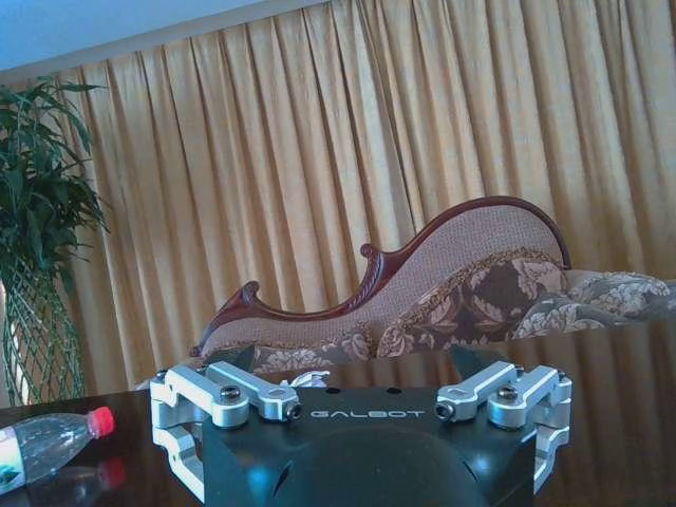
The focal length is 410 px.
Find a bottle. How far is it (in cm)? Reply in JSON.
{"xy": [36, 446], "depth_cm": 42.2}
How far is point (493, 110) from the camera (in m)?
2.249
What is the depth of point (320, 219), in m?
2.380
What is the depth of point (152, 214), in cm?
251.4
